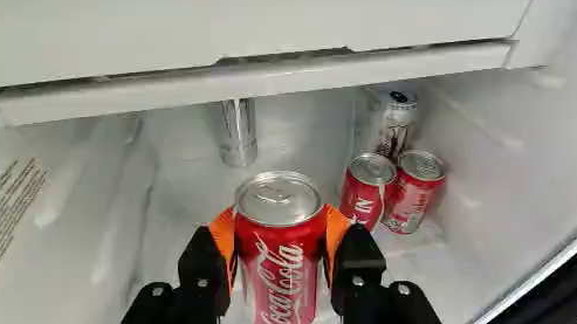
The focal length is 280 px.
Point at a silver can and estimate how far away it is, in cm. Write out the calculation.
Location: (239, 136)
Opposite edges: (218, 134), (255, 131)
Size in pixels = √((255 − 218)² + (134 − 131)²) = 37 px
True size ≈ 5.9 cm
Distance = focal length × true size ÷ size in pixels = 280 × 5.9 ÷ 37 = 44.6 cm
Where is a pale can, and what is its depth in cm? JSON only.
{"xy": [397, 121], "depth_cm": 33.8}
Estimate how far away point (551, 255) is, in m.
0.25
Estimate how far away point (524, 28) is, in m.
0.19
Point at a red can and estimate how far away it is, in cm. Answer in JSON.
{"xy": [280, 280], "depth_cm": 15.4}
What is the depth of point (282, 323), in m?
0.17
